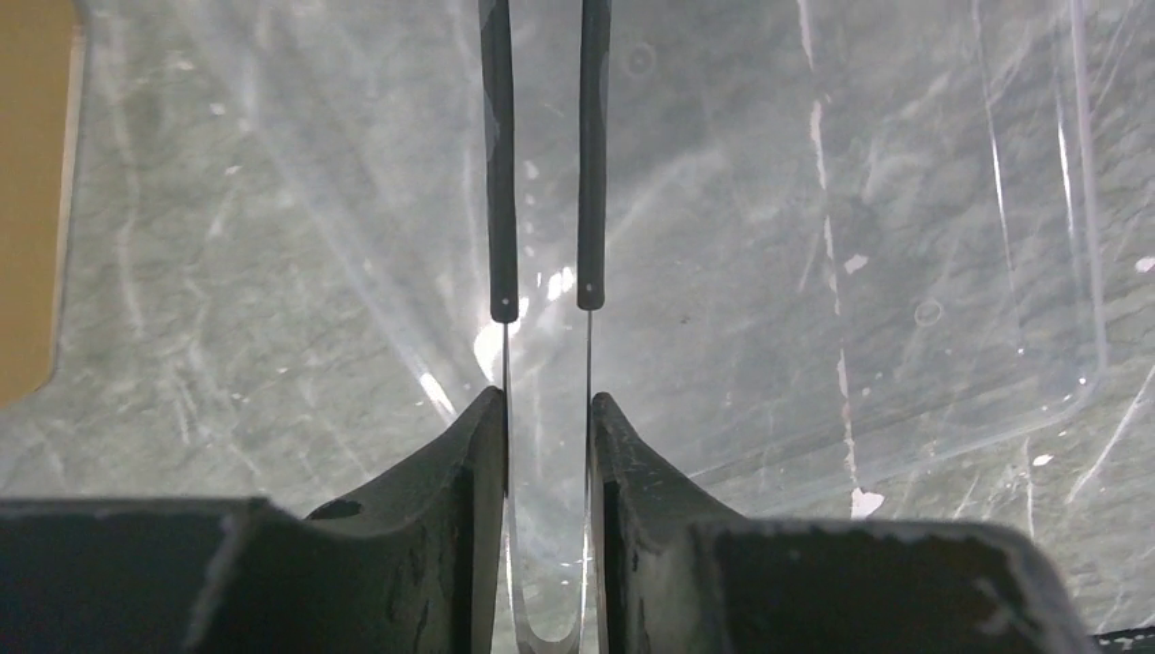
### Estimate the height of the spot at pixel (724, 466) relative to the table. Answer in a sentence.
Its height is 0 millimeters.

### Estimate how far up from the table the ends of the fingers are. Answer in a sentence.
The tips are 89 millimeters up.

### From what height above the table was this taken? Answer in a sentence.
The camera is at 215 millimeters.

